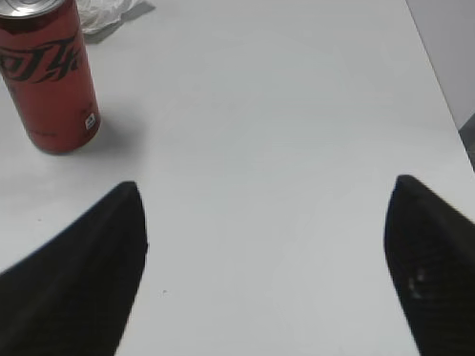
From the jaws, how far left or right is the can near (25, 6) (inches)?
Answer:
Left 5.4 inches.
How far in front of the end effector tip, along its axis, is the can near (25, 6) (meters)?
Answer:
About 0.179 meters.
